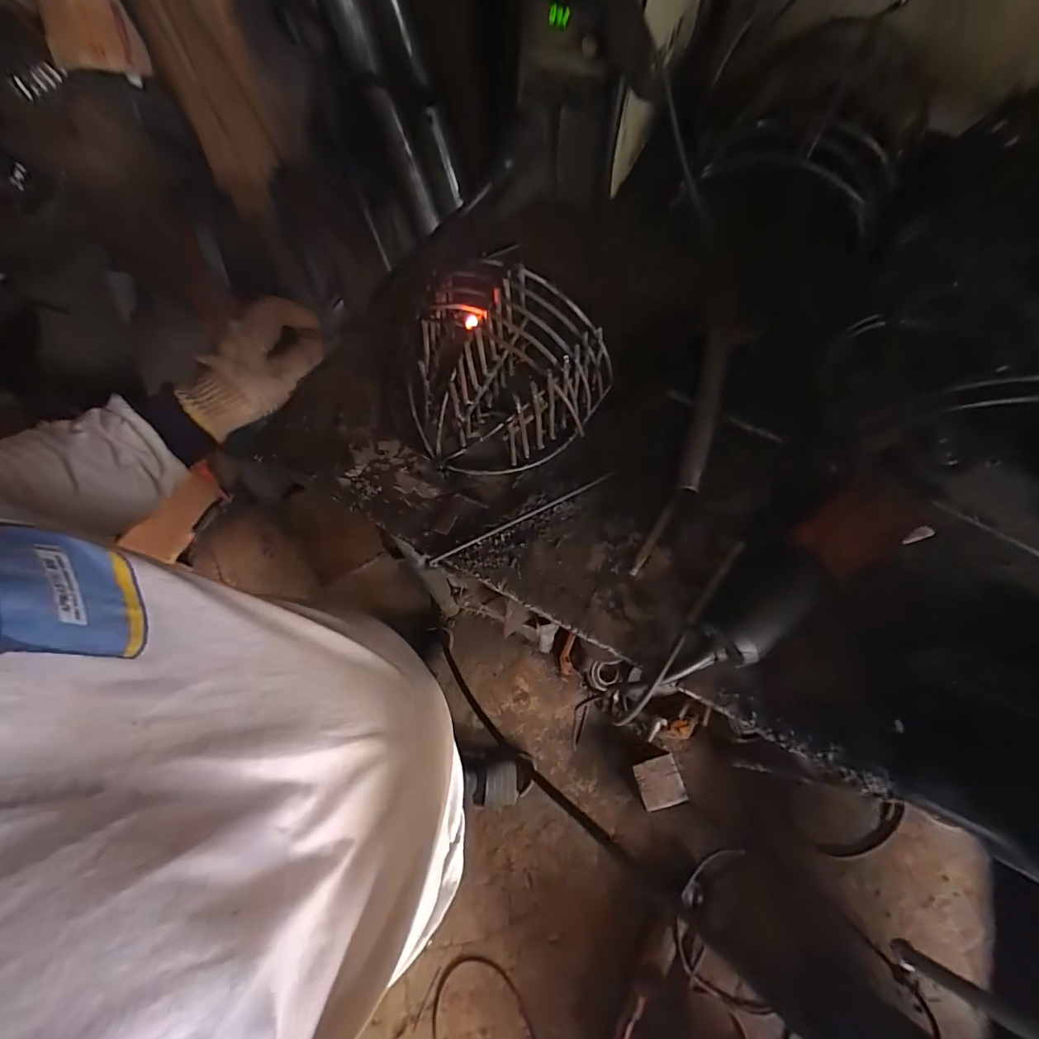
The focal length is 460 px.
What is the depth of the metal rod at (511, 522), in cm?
46.5
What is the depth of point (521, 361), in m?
0.415
